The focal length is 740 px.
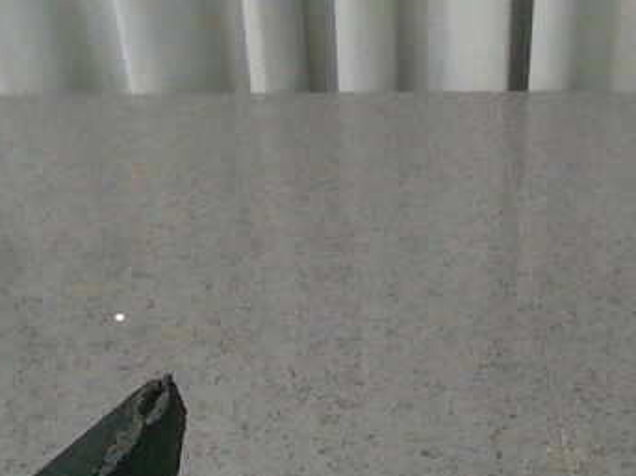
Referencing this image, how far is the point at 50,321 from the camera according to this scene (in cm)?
40.0

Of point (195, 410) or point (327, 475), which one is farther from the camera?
point (195, 410)

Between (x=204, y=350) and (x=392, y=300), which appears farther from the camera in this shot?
(x=392, y=300)

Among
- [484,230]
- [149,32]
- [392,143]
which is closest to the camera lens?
[484,230]

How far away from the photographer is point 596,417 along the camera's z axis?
0.309 m

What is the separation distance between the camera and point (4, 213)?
508 mm

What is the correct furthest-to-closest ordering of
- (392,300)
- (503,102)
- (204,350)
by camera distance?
(503,102)
(392,300)
(204,350)

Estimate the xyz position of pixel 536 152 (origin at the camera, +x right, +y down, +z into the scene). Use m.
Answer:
(0.164, -0.064, 0.541)

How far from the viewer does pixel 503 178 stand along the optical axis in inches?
20.00

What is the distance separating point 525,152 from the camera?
54.2cm

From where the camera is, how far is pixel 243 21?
0.674 m

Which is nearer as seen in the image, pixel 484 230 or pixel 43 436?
pixel 43 436

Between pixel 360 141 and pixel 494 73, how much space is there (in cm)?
17.6

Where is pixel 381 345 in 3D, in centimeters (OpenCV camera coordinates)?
(3.1, 5.3, 36.3)

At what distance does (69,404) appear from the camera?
34.5 centimetres

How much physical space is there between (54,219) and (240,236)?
0.127m

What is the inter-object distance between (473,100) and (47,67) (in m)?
0.407

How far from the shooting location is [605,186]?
49.1cm

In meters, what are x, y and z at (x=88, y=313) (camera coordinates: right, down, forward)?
(-0.120, 0.040, 0.404)

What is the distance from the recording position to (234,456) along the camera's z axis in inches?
12.21

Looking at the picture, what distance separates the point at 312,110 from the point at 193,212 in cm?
18.9

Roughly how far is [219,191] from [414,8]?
282 mm

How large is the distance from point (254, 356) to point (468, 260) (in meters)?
0.138
